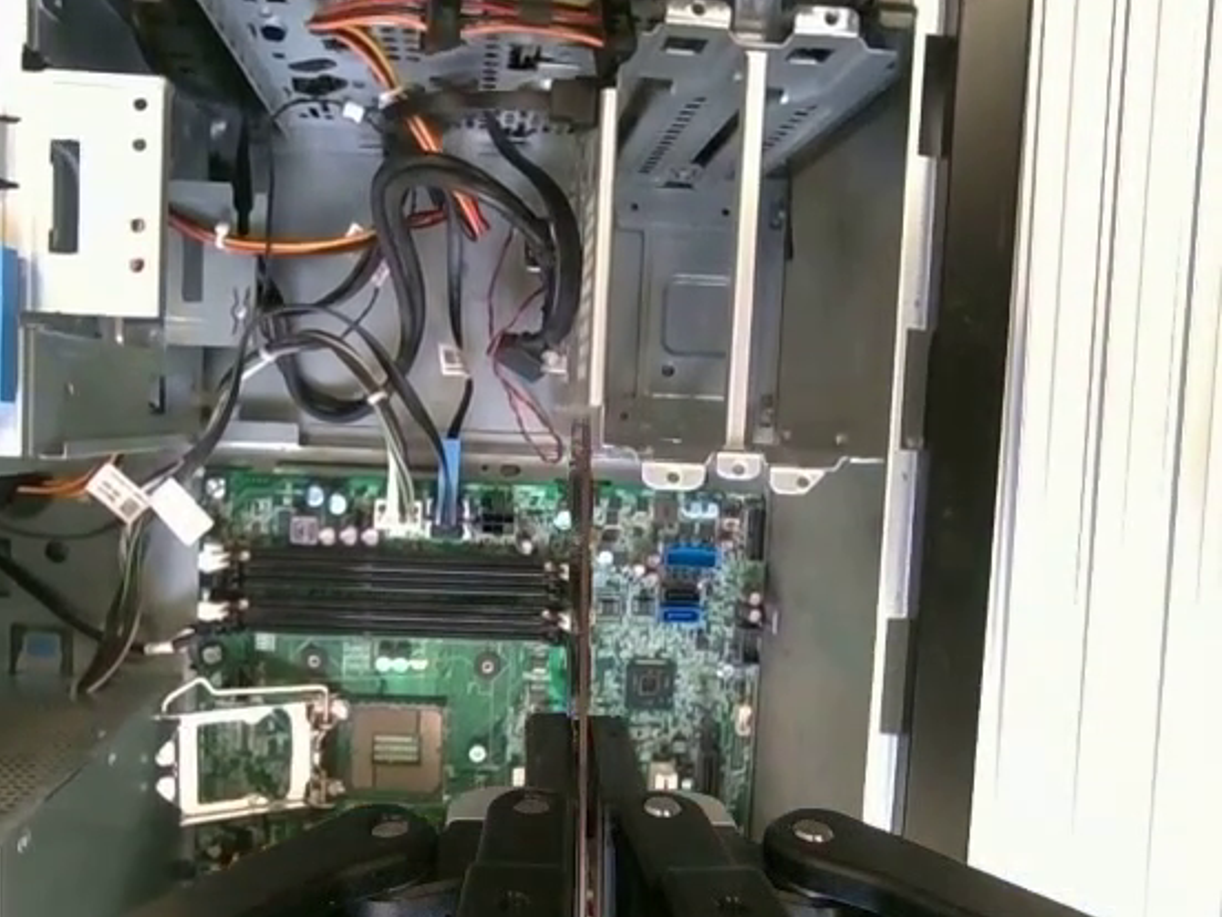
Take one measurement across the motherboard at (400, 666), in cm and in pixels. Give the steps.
Physical size: about 24.3 cm
Opposite edges: (195, 666), (756, 666)
Size in pixels = 756 - 195 = 561 px
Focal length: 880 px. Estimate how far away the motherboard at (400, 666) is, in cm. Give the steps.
Depth = focal length * physical size / size in pixels = 880 * 24.3 / 561 = 38.1 cm
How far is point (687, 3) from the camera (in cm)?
22.6
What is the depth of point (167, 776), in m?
0.352
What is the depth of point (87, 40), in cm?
24.6
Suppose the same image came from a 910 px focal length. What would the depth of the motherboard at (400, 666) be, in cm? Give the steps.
Depth = focal length * physical size / size in pixels = 910 * 24.3 / 561 = 39.4 cm
